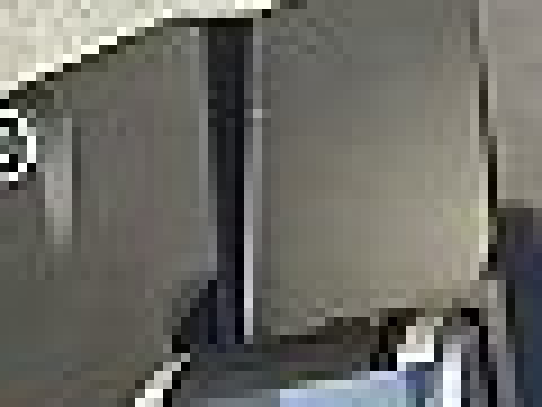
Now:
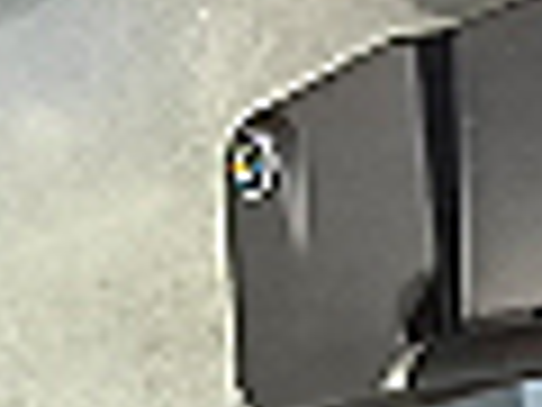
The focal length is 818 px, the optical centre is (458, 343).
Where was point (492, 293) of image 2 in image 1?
[277, 301]
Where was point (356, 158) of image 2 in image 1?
[129, 146]
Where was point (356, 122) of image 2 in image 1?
[131, 105]
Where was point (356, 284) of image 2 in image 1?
[122, 289]
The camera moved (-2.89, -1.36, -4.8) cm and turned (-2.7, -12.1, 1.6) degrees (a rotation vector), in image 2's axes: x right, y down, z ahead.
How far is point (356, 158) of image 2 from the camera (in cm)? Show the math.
Match in image 1: (129, 146)
Lens distortion: small
Without the rotation = (129, 146) rotated by (2.7, 12.1, -1.6) degrees = (308, 124)
Parallax in x = 308 - 356 = -48 px
Pixels from centre = 308 - 458 = -150 px
Depth = (focal length · move right - pixels from centre · move ahead) / parallax = (818 · (-2.89) - (-150) · (-4.8)) / (-48) = (-2364.02 - 720) / (-48) = -3084.02 / (-48) = 64.3 cm
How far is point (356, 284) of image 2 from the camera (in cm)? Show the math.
Match in image 1: (122, 289)
Lens distortion: small
Without the rotation = (122, 289) rotated by (2.7, 12.1, -1.6) degrees = (308, 261)
Parallax in x = 308 - 356 = -48 px
Pixels from centre = 308 - 458 = -150 px
Depth = (focal length · move right - pixels from centre · move ahead) / parallax = (818 · (-2.89) - (-150) · (-4.8)) / (-48) = (-2364.02 - 720) / (-48) = -3084.02 / (-48) = 64.3 cm
